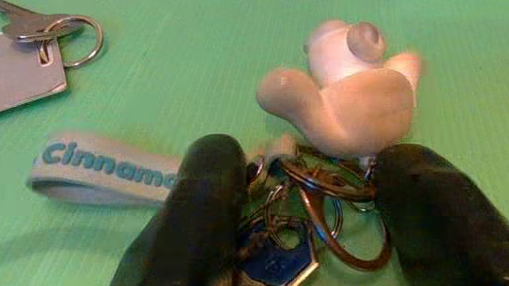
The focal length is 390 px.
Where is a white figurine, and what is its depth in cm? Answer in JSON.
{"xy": [349, 94], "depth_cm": 9.2}
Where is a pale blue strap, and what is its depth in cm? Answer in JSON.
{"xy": [97, 168], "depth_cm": 9.7}
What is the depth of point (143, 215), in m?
0.095
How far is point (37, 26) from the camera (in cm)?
14.3
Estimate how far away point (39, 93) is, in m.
0.122
